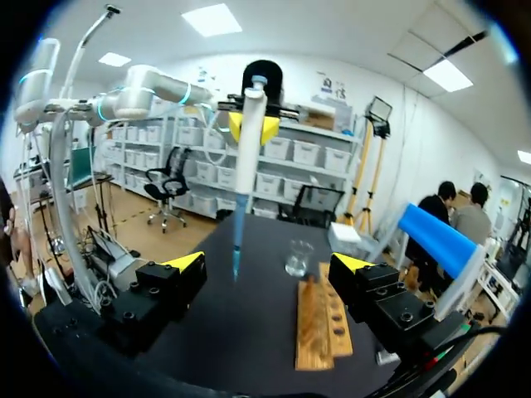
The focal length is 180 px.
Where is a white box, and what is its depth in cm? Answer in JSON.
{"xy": [307, 151], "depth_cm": 181.1}
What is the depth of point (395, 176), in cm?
210.7
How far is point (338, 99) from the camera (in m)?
2.06
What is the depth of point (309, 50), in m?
1.80
